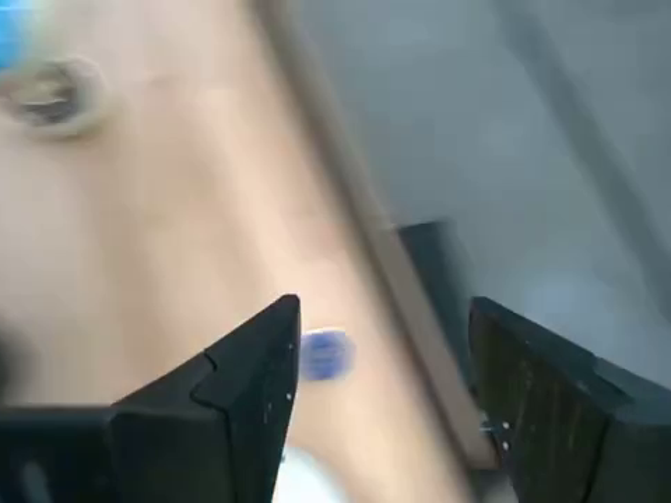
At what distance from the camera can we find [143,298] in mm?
426

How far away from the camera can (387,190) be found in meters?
1.40

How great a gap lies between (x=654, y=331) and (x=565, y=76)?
38.02 inches

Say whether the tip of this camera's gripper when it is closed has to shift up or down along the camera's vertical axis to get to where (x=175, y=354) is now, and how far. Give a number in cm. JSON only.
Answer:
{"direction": "down", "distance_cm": 7.6}

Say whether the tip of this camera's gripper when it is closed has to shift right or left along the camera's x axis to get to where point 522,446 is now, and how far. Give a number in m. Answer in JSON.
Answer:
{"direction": "right", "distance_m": 0.022}

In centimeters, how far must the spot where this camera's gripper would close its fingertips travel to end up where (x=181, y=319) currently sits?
35.8

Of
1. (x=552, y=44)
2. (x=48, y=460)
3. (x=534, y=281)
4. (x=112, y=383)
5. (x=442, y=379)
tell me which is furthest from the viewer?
(x=552, y=44)

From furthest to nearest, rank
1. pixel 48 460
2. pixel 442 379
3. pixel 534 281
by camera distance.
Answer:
pixel 534 281
pixel 442 379
pixel 48 460

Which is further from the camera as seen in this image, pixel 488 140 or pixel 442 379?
pixel 488 140

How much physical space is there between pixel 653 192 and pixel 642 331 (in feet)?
1.73

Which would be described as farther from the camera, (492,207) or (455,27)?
(455,27)

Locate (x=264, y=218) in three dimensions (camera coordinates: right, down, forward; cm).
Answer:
(-7.2, -3.4, 46.7)

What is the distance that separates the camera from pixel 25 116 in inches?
16.60

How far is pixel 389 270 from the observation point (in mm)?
465

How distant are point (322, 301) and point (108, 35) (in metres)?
0.37

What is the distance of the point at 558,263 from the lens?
145.6 cm

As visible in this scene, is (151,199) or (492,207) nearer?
(151,199)

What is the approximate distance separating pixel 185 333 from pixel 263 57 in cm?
31.5

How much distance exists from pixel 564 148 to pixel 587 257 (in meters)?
0.40

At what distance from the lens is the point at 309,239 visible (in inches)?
18.45

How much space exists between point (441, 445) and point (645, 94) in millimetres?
1876

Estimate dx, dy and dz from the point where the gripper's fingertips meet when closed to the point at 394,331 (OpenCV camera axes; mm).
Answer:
(47, 63, 350)

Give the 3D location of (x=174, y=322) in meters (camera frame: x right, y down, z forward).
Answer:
(-0.151, 0.066, 0.426)

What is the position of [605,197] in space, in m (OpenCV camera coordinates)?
(0.952, -0.190, 1.562)

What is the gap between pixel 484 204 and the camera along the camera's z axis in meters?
1.46

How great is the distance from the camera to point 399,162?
1430mm

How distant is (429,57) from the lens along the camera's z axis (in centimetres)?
155.7
